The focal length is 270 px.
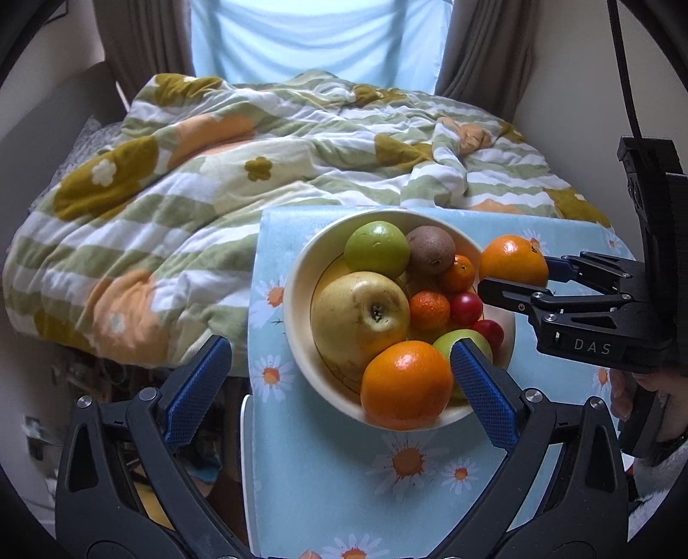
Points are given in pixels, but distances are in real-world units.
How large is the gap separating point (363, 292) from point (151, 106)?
3.118 feet

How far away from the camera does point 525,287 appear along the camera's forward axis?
13.3cm

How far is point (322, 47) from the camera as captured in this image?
100.7cm

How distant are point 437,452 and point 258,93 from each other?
85.8cm

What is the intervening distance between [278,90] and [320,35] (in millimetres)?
649

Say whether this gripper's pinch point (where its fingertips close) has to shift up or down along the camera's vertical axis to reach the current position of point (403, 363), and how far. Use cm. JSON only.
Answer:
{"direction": "down", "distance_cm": 2.0}

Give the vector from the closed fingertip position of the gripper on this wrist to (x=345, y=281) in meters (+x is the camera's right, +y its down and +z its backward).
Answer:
(0.002, -0.022, -0.046)

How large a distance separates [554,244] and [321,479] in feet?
1.362

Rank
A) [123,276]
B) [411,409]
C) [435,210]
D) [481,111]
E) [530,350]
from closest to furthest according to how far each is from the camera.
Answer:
[411,409] → [530,350] → [435,210] → [123,276] → [481,111]

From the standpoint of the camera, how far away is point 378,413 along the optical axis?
129mm

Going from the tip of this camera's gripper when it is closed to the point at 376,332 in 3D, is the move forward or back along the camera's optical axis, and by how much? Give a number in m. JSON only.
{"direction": "forward", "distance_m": 0.028}

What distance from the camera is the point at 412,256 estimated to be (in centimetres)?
21.8

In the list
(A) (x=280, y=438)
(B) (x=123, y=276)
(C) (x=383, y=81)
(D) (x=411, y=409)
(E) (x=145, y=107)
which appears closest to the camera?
(D) (x=411, y=409)

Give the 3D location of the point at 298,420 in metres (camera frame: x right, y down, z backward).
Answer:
(-0.034, 0.121, -0.176)

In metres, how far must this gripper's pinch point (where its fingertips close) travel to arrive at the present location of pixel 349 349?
0.036

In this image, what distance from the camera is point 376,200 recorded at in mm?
553

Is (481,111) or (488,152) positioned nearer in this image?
(488,152)

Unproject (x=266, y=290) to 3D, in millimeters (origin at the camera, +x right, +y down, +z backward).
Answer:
(-70, 26, -237)

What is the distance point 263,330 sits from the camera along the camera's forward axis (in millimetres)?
215

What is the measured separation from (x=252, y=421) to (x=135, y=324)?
15.72 inches

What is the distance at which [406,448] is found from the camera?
0.548 feet

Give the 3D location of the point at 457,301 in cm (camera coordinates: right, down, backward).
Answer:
(9.9, 3.3, -21.2)

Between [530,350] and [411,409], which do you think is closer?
[411,409]

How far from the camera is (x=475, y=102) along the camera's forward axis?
3.710 ft

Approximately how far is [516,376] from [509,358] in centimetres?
5.3

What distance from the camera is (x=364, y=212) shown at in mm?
251

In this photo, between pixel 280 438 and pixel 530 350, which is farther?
pixel 530 350
